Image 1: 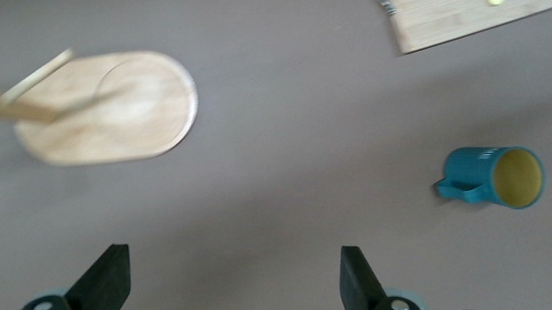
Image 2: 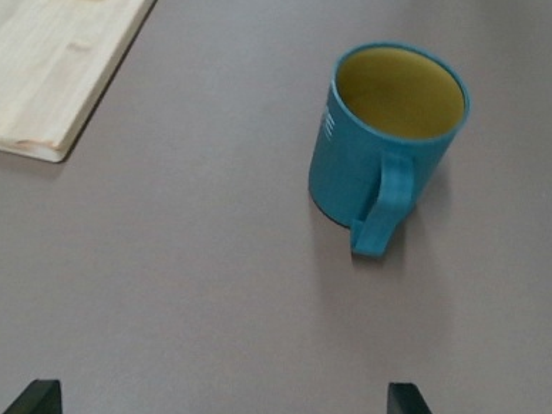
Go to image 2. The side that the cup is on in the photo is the right.
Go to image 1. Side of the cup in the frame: right.
